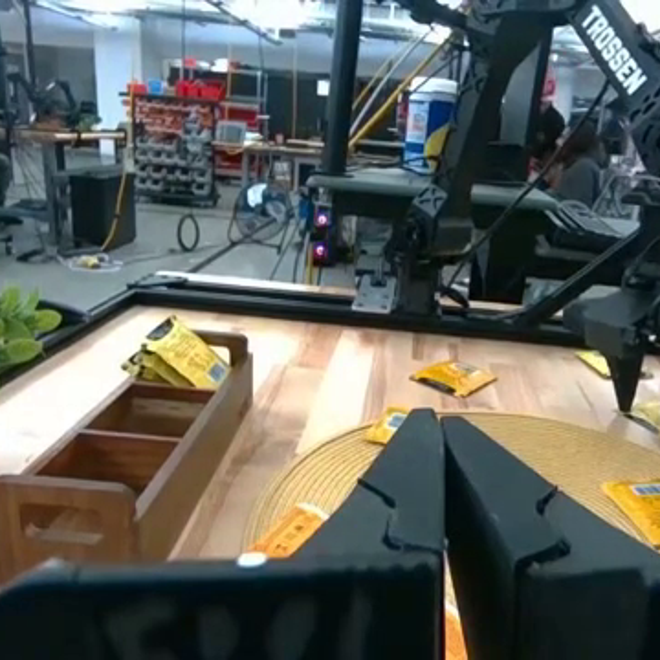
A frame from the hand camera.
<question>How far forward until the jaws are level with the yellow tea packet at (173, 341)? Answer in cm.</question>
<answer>Around 35 centimetres to go.</answer>
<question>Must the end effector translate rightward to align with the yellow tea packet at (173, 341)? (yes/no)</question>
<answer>no</answer>
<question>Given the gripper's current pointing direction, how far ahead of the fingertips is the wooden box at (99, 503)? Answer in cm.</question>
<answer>The wooden box at (99, 503) is 14 centimetres ahead.</answer>
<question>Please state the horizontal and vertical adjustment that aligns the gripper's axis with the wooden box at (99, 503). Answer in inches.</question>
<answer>Shift 6 inches left and 5 inches down.</answer>
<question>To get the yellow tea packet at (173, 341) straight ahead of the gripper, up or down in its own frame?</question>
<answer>Move the gripper down.</answer>
